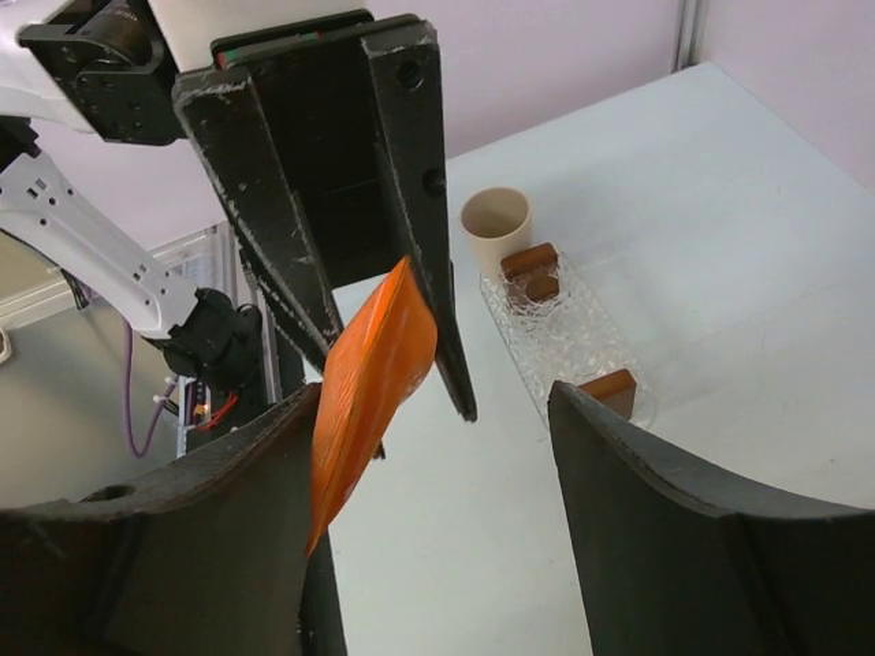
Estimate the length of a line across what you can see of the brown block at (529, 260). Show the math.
Actual size ≈ 5.9 cm
Opposite edges: (502, 269), (555, 252)
Size in pixels = √((555 - 502)² + (269 - 252)²) = 56 px
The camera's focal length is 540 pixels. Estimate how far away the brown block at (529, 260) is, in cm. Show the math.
Distance from the camera = focal length × actual size / size in pixels = 540 × 5.9 / 56 = 56.9 cm
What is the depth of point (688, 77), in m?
0.79
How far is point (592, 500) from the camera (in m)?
0.11
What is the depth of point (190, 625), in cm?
7.0
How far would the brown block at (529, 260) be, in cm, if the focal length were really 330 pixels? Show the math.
Distance from the camera = focal length × actual size / size in pixels = 330 × 5.9 / 56 = 34.8 cm
